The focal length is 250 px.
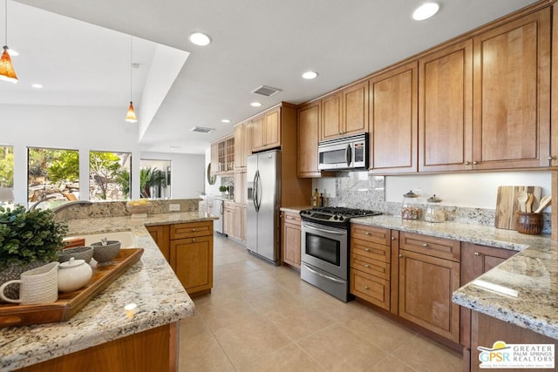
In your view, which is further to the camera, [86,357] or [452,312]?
[452,312]

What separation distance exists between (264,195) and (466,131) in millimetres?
2657

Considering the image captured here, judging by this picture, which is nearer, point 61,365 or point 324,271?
point 61,365

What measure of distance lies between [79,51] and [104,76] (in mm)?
985

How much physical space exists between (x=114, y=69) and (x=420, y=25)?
15.9 ft

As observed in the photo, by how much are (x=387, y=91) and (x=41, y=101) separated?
23.6 ft

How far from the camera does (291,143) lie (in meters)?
3.81

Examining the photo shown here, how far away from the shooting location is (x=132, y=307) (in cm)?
75

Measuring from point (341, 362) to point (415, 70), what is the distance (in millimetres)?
2585

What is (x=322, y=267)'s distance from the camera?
2.91m

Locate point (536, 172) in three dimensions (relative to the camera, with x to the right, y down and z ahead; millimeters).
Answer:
(2013, -109, 1933)

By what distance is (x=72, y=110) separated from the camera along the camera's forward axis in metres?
6.03

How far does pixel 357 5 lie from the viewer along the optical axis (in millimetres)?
1683

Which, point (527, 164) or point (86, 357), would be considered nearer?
point (86, 357)

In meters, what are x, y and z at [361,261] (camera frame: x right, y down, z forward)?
(0.84, 0.77, 2.52)

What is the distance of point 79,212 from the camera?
2615 mm

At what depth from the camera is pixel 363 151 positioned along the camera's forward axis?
2.79 meters

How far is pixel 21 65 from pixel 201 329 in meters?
5.23

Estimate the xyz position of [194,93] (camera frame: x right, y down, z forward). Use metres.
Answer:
(-1.12, -1.23, 3.29)

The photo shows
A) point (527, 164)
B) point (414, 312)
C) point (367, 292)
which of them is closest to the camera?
point (527, 164)

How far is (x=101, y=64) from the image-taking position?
4195 millimetres

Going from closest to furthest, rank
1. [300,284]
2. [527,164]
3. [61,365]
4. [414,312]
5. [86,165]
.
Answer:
[61,365], [527,164], [414,312], [300,284], [86,165]

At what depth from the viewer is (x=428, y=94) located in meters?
2.27
